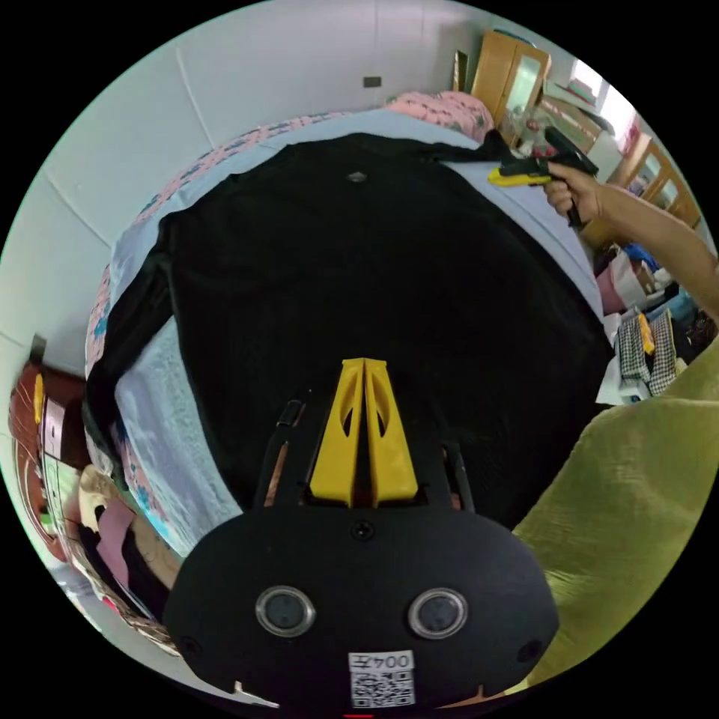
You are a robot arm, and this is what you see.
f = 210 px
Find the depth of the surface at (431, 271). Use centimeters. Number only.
29.0
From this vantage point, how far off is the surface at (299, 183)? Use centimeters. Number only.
33.5
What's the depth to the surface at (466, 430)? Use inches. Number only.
9.9
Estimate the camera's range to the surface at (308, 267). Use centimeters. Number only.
28.6
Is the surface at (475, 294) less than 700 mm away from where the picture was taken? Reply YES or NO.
YES
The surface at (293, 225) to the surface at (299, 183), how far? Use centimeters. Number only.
14.9
